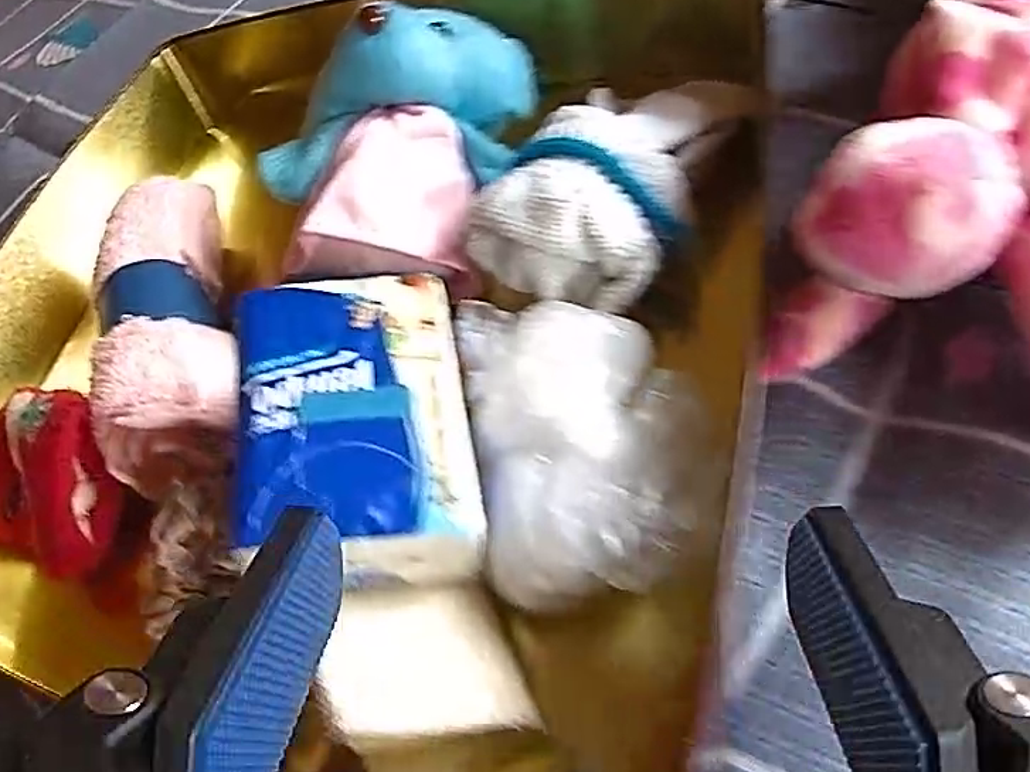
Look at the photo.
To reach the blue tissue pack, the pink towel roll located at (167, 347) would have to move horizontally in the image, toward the right.
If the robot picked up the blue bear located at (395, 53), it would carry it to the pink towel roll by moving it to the left in the frame.
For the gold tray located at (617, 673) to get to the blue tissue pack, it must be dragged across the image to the left.
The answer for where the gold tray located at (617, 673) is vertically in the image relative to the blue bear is down.
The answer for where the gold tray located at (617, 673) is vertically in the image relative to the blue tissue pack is down.
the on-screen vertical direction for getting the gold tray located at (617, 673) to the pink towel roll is up
